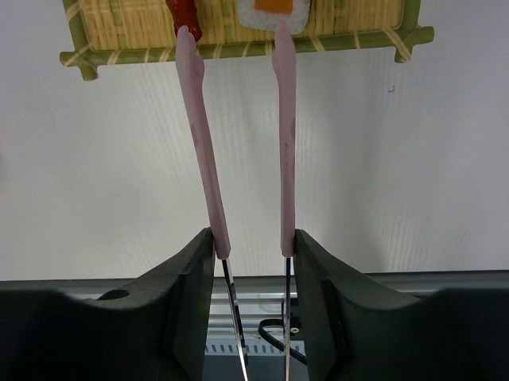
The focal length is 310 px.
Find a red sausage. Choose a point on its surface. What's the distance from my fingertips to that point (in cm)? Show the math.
Where the fingertips would meet: pixel (253, 234), depth: about 14.9 cm
Red sausage: pixel (186, 15), depth: about 18.2 cm
Ahead = object depth - fingertip depth = 18.2 - 14.9 = 3.3 cm
Right of the fingertips: about -4.0 cm
Down from the fingertips: about -12.5 cm
Straight-line distance = sqrt(ahead^2 + right^2 + down^2) = sqrt(3.3^2 + (-4.0)^2 + (-12.5)^2) = 13.5 cm
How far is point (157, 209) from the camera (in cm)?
29.4
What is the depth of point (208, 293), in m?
0.124
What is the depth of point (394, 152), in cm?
24.4
